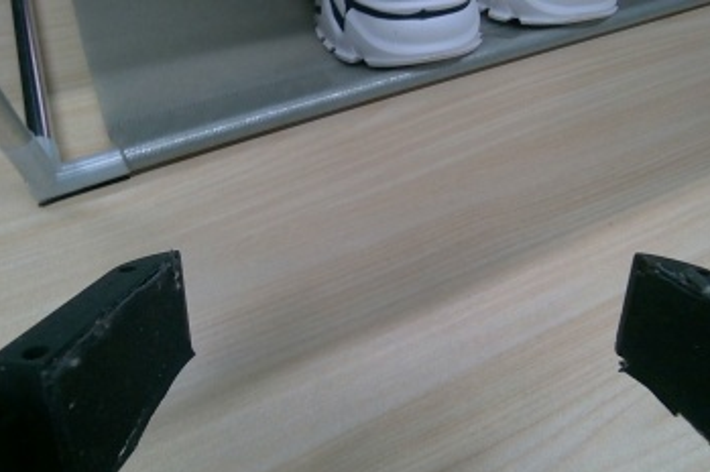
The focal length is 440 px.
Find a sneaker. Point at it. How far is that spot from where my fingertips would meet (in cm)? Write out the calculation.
Where the fingertips would meet: at (399, 273), depth: about 11.4 cm
Sneaker: at (385, 33), depth: about 20.5 cm
Forward = object depth - fingertip depth = 20.5 - 11.4 = 9.1 cm
Right of the fingertips: about 0.1 cm
Down from the fingertips: about -10.6 cm
Distance = sqrt(forward^2 + right^2 + down^2) = sqrt(9.1^2 + 0.1^2 + (-10.6)^2) = 14.0 cm
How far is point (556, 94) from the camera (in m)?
0.23
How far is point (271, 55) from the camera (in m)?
0.23
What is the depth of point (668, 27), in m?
0.27
